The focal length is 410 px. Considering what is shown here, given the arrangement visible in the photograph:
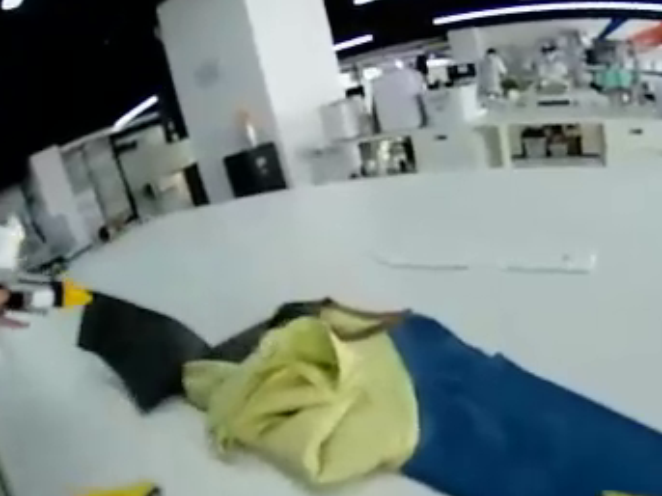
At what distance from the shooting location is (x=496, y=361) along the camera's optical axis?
333 mm

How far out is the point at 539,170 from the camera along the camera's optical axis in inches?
36.64

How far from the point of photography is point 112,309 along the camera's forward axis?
1.648 ft

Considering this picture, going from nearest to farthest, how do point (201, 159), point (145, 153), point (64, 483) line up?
point (64, 483)
point (201, 159)
point (145, 153)

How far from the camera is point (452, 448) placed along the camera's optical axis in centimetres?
26.1

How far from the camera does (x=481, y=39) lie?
626.3 centimetres

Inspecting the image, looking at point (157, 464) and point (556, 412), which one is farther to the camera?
point (157, 464)

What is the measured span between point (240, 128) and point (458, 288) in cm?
286.2

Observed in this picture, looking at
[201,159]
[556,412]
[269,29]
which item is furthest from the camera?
[201,159]

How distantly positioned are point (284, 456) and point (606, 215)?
637mm

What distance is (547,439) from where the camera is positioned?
0.787 ft

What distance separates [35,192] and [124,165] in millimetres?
1678

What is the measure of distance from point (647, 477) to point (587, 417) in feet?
0.24

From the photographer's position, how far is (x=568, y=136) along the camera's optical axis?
4310 mm

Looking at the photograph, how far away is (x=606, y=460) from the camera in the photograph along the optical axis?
20.3cm

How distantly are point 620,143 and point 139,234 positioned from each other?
2511 millimetres

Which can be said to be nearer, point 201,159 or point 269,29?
point 269,29

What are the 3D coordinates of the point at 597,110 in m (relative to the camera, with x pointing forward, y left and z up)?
(2.284, -1.804, 1.041)

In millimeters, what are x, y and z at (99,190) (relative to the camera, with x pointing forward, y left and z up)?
(5862, 3799, 1069)

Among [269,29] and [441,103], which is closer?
[441,103]

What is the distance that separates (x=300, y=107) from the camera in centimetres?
306.9

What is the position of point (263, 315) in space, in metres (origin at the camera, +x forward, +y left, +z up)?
(0.566, 0.097, -0.094)

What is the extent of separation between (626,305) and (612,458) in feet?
0.71
